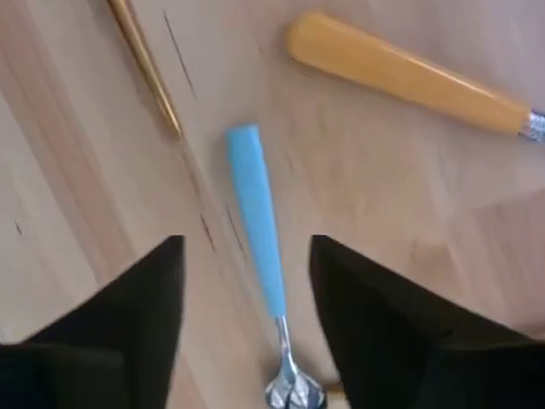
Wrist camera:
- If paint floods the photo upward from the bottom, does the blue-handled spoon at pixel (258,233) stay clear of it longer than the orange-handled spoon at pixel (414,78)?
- No.
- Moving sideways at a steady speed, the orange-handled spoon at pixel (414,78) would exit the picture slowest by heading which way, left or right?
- Left.
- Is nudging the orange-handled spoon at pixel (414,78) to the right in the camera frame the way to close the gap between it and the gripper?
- No.
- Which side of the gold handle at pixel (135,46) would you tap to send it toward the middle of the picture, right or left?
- Left.
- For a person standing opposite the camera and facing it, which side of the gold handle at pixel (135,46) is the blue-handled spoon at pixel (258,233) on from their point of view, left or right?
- Left.
